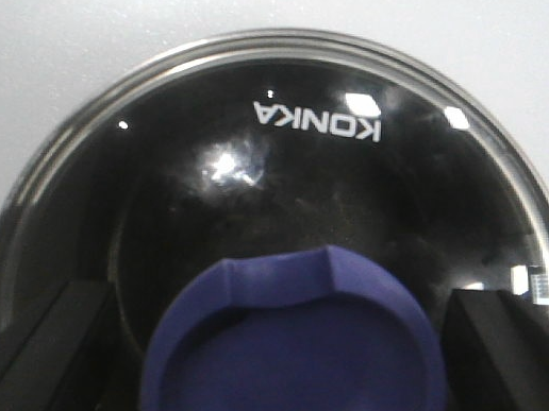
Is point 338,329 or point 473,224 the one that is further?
point 473,224

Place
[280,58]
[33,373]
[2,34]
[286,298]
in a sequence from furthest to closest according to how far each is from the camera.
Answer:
[2,34] → [280,58] → [286,298] → [33,373]

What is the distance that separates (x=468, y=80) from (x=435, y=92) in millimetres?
98

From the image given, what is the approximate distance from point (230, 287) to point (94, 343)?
26 mm

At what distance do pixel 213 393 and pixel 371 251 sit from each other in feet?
0.221

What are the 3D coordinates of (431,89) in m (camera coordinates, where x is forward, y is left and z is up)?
(0.152, -0.046, 0.034)

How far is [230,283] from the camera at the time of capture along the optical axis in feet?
0.337

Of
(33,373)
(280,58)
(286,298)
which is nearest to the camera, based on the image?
(33,373)

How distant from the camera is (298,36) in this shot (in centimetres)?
15.5

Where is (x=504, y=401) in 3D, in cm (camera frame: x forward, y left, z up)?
(8.0, -3.5, -3.0)

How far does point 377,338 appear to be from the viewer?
4.04 inches

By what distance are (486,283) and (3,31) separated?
222 millimetres

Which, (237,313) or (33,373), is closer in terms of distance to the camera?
(33,373)

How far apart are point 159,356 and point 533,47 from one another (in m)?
0.220

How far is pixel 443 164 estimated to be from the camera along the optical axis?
15.1 centimetres

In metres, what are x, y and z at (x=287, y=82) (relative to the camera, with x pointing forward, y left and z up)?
(0.150, -0.004, 0.036)

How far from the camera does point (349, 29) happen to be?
23.5 centimetres

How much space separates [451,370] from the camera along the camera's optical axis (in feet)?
0.334

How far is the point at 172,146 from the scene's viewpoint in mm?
151

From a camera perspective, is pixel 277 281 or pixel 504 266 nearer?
pixel 277 281

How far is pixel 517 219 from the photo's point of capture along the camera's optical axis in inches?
5.88

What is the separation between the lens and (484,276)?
0.151 m
